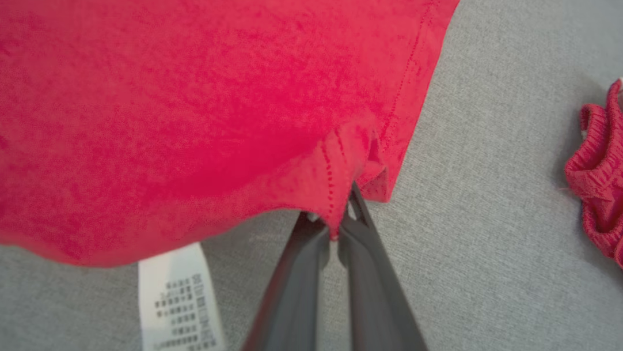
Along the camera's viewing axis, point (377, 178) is 0.152 m out.
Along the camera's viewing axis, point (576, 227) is 0.189 m out.
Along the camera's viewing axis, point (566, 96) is 0.206 m out.
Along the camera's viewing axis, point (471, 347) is 0.164 m out.
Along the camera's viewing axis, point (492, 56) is 0.193 m out.
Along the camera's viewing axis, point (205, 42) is 0.147 m out.
